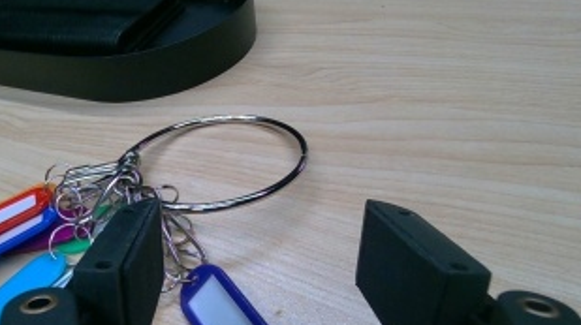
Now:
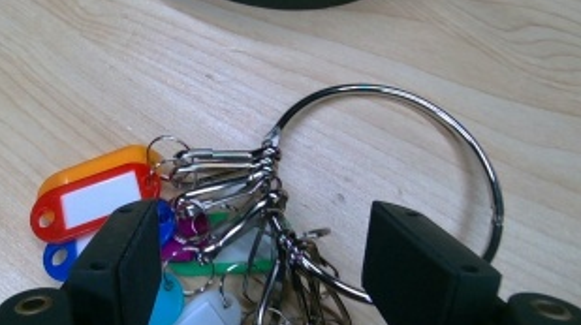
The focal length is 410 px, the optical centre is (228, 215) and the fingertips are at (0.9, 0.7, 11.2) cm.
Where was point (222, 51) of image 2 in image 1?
[110, 127]
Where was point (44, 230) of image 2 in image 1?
out of view
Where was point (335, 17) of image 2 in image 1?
[186, 94]
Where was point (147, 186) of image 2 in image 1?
[42, 200]
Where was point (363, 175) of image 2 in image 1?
[212, 166]
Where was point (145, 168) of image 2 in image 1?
[42, 190]
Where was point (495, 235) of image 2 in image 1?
[301, 161]
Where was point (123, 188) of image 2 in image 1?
[24, 205]
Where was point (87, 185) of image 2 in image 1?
out of view
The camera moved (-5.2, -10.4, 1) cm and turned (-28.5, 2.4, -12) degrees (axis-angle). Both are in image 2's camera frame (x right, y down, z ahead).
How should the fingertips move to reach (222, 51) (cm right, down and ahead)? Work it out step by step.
Same point in image 1: (110, 127)
Lens distortion: small
With the camera's turn undone = (110, 127) rotated by (28.5, -2.4, 12) degrees = (105, -176)
Parallax in y = -176 - 51 = -227 px
Pixels from centre = -176 - 215 = -391 px
Depth = (focal length * move down - pixels from centre * move ahead) / parallax = (410 * (-10.4) - (-391) * 1) / (-227) = (-4264 - (-391)) / (-227) = -3873 / (-227) = 17.1 cm
Right of the camera = (x - centre x) * depth / focal length = (222 - 228) * 17.1 / 410 = -0.3 cm
Down from the camera = (y - centre y) * depth / focal length = (51 - 215) * 17.1 / 410 = -6.8 cm
Offset = (right, down, depth) - fingertips = (-0.3, -6.8, 17.1) - (0.9, 0.7, 11.2) = (-1.2, -7.5, 5.9) cm
Between the fingers? no
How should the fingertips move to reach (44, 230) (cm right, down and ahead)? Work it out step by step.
Same point in image 1: out of view, so can't triangulate
Depth ~ 14.2 cm
Right of the camera = (x - centre x) * depth / focal length = (44 - 228) * 14.2 / 410 = -6.4 cm
Down from the camera = (y - centre y) * depth / focal length = (230 - 215) * 14.2 / 410 = 0.5 cm
Offset = (right, down, depth) - fingertips = (-6.4, 0.5, 14.2) - (0.9, 0.7, 11.2) = (-7.3, -0.2, 3.0) cm
Between the fingers? no
